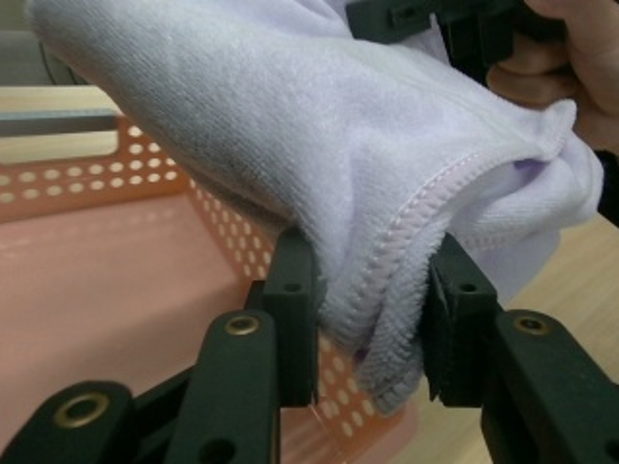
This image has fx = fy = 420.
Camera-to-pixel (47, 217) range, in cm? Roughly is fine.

33 cm

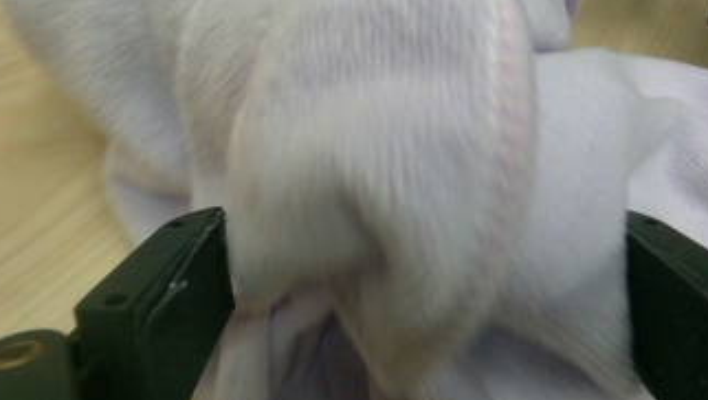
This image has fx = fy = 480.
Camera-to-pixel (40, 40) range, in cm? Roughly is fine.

11 cm

